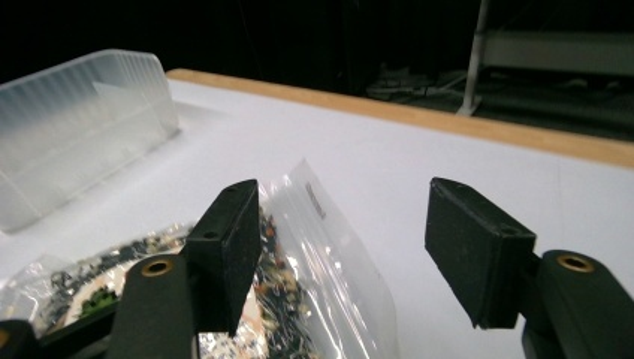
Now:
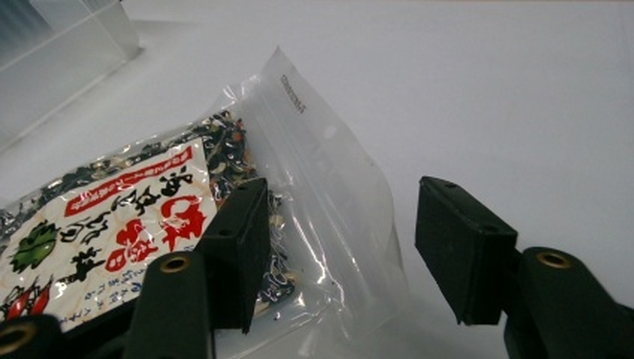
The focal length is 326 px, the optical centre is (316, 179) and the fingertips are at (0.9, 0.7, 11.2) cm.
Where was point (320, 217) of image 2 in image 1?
[336, 308]
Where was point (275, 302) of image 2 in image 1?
out of view
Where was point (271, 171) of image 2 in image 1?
[297, 265]
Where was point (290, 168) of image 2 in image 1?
[312, 264]
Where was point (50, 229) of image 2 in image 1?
[111, 295]
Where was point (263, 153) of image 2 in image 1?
[290, 248]
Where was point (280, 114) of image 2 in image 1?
[304, 216]
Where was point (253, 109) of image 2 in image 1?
[281, 207]
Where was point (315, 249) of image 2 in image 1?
[334, 336]
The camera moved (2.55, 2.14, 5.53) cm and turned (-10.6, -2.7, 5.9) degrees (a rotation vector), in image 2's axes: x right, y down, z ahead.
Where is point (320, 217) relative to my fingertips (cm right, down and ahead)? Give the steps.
Match in image 1: (336, 308)
Lens distortion: small
Without the rotation = (336, 308) rotated by (10.6, 2.7, -5.9) degrees = (360, 240)
Shift in x = 360 - 320 = 40 px
Pixels from centre = 360 - 316 = 44 px
Depth = (focal length * move right - pixels from centre * move ahead) / shift = (326 * 2.55 - 44 * 5.53) / 40 = (831.3 - 243.32) / 40 = 587.98 / 40 = 14.7 cm
Right of the camera = (x - centre x) * depth / focal length = (320 - 316) * 14.7 / 326 = 0.2 cm
Down from the camera = (y - centre y) * depth / focal length = (217 - 179) * 14.7 / 326 = 1.7 cm
Offset = (right, down, depth) - fingertips = (0.2, 1.7, 14.7) - (0.9, 0.7, 11.2) = (-0.7, 1.0, 3.5) cm
Between the fingers? no
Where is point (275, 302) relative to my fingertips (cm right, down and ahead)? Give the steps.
Match in image 1: out of view, so can't triangulate
Estimated depth: about 12.4 cm
Right of the camera = (x - centre x) * depth / focal length = (275 - 316) * 12.4 / 326 = -1.6 cm
Down from the camera = (y - centre y) * depth / focal length = (302 - 179) * 12.4 / 326 = 4.7 cm
Offset = (right, down, depth) - fingertips = (-1.6, 4.7, 12.4) - (0.9, 0.7, 11.2) = (-2.5, 4.0, 1.2) cm
Between the fingers? no
